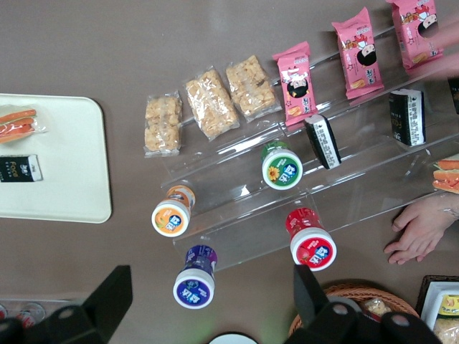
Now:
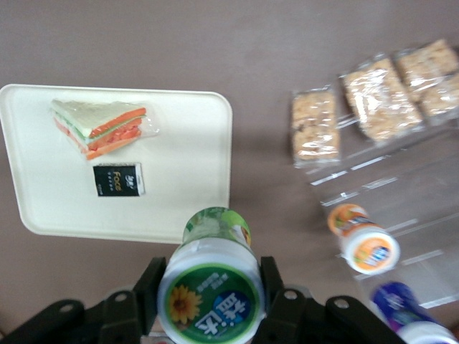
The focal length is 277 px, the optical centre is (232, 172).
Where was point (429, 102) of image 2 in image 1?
[242, 104]
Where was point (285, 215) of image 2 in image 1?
[157, 198]
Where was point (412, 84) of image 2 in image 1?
[231, 90]
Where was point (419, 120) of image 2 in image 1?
[234, 118]
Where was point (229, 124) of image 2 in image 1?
[101, 123]
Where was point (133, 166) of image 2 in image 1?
[27, 157]
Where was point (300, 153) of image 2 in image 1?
[148, 145]
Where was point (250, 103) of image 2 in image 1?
[117, 106]
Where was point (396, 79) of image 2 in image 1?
[218, 86]
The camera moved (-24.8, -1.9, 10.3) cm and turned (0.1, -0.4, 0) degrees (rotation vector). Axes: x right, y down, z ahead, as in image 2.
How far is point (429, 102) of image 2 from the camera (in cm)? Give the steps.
In image 1: (242, 104)
Lens distortion: small
With the camera's turn undone = (242, 104) rotated by (-0.1, 0.4, 0) degrees = (244, 104)
Parallax in x = 244 − 429 = -185 px
Pixels from centre = 244 − 232 = 12 px
Depth = (focal length × move right − pixels from centre × move ahead) ÷ parallax = (277 × (-24.8) − 12 × 10.3) ÷ (-185) = (-6869.6 − 123.6) ÷ (-185) = -6993.2 ÷ (-185) = 37.8 cm
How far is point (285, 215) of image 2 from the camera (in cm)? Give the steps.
In image 1: (157, 198)
Lens distortion: small
With the camera's turn undone = (157, 198) rotated by (-0.1, 0.4, 0) degrees = (159, 198)
Parallax in x = 159 − 285 = -126 px
Pixels from centre = 159 − 232 = -73 px
Depth = (focal length × move right − pixels from centre × move ahead) ÷ parallax = (277 × (-24.8) − (-73) × 10.3) ÷ (-126) = (-6869.6 − (-751.9)) ÷ (-126) = -6117.7 ÷ (-126) = 48.6 cm
